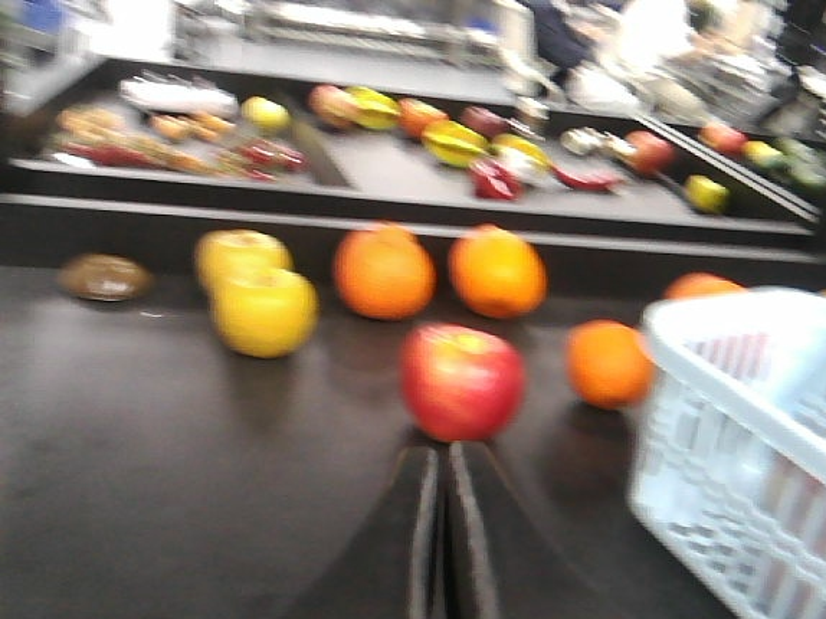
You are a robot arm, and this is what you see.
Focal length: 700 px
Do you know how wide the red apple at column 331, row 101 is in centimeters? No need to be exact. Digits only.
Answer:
7
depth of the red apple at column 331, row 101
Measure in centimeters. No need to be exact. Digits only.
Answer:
137
